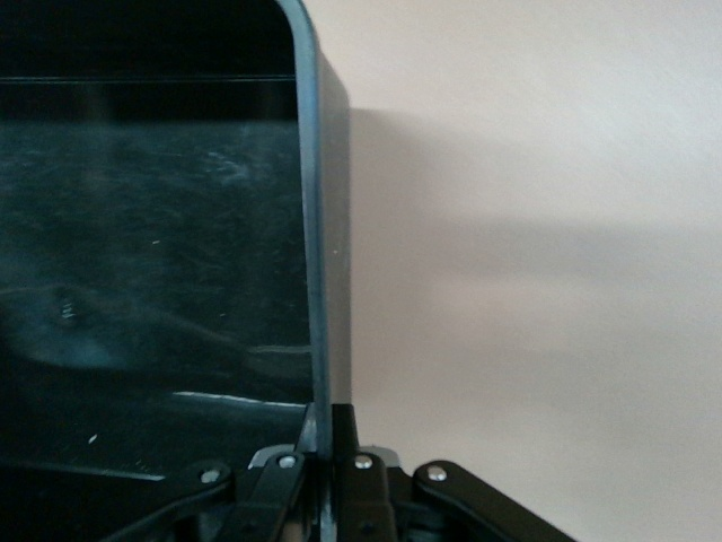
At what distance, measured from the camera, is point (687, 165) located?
0.229 metres

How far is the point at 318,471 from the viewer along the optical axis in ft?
0.413

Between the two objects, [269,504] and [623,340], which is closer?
[269,504]

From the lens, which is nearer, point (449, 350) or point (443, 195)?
point (443, 195)

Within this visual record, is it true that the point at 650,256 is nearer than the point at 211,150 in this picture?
No

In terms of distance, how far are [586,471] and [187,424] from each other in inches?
9.76

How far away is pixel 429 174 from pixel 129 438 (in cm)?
21.4

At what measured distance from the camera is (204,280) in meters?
0.212

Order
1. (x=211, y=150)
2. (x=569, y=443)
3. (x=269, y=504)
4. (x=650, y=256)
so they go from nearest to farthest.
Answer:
(x=269, y=504) → (x=211, y=150) → (x=650, y=256) → (x=569, y=443)

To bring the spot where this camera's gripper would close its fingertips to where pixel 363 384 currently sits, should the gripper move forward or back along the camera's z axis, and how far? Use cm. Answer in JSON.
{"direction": "forward", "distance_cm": 10.1}

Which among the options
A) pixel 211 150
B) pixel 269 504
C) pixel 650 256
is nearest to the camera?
pixel 269 504

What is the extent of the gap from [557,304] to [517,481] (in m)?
0.123

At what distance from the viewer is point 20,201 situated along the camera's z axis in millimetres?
209

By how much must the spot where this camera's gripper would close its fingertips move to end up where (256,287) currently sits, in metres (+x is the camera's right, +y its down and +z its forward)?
(-0.041, -0.053, 0.047)

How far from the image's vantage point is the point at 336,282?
0.122 m

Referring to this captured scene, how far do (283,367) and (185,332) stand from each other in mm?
53

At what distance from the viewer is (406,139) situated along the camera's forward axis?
0.226 meters

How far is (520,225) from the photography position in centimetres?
23.8

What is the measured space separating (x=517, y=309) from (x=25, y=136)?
0.264 m

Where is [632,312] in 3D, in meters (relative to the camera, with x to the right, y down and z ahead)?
(0.156, 0.023, 0.251)

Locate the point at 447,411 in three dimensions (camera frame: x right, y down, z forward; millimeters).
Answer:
(52, 86, 270)

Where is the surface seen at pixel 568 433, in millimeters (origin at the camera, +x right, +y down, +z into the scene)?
(129, 101, 273)

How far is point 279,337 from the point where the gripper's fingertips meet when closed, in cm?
6.8

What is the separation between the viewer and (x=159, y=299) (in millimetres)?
217

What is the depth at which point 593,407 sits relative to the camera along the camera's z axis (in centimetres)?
26.8

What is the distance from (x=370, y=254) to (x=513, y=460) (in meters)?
0.164

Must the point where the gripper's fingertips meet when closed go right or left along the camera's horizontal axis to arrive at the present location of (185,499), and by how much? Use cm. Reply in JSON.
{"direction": "left", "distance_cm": 3.1}
